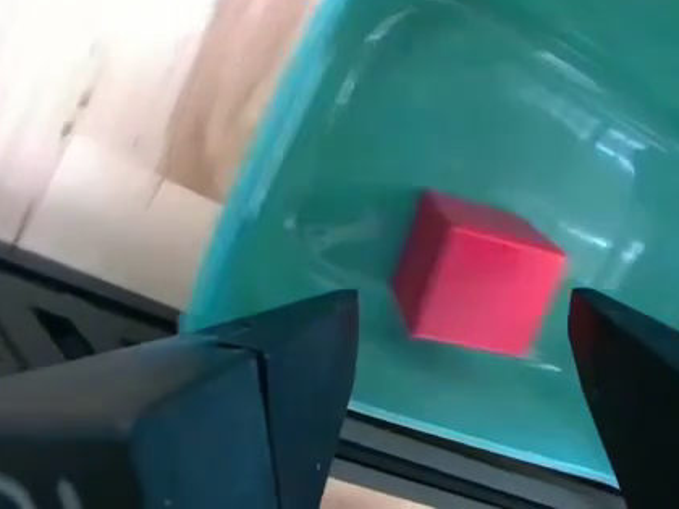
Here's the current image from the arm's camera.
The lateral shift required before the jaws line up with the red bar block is 0.3cm right.
